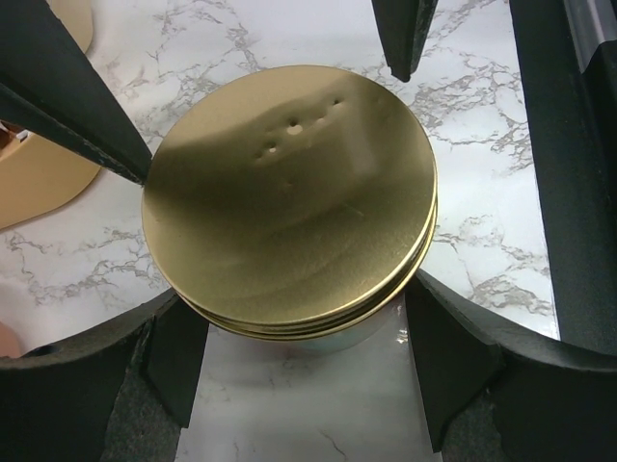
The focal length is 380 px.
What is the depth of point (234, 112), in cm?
11.2
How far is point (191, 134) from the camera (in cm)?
11.1
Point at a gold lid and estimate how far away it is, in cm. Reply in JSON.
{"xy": [290, 197], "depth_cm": 9.8}
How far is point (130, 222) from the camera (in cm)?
18.7
